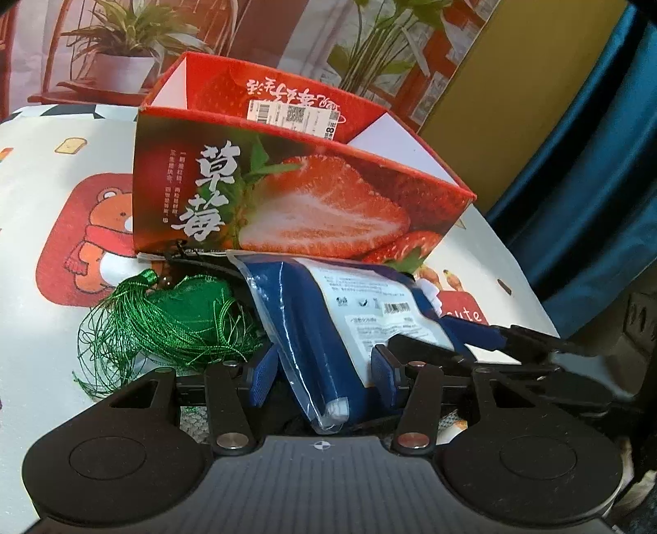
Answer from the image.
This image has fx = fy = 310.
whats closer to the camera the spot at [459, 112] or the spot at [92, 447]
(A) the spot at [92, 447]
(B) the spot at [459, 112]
A
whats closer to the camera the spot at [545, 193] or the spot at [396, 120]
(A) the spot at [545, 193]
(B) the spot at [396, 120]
B
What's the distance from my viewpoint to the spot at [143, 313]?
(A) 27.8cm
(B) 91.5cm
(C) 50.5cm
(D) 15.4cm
D
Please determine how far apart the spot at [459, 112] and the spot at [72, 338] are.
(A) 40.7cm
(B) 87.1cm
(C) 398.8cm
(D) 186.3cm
B
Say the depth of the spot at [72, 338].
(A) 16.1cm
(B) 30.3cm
A
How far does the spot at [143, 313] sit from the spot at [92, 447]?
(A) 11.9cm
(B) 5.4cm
A
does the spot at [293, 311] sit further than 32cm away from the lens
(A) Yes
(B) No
B
